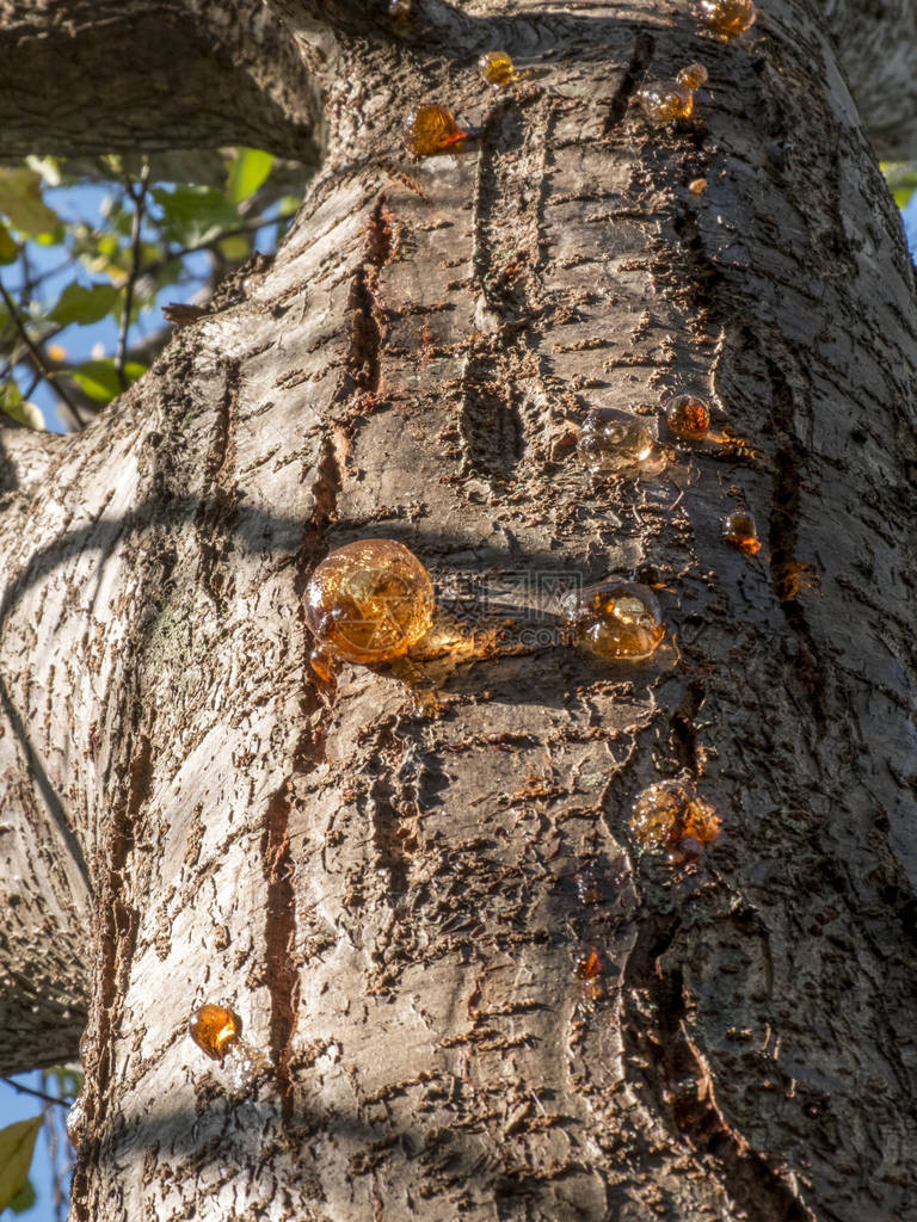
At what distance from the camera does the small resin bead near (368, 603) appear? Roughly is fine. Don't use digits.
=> Twenty-eight centimetres.
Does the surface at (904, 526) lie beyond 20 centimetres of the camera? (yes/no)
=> Yes.
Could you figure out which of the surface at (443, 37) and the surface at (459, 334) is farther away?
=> The surface at (443, 37).
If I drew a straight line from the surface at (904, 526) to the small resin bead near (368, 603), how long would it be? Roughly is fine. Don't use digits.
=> Eleven centimetres.
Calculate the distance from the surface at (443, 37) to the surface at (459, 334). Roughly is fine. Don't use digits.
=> Ten centimetres.
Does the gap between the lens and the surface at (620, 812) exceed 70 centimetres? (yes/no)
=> No.
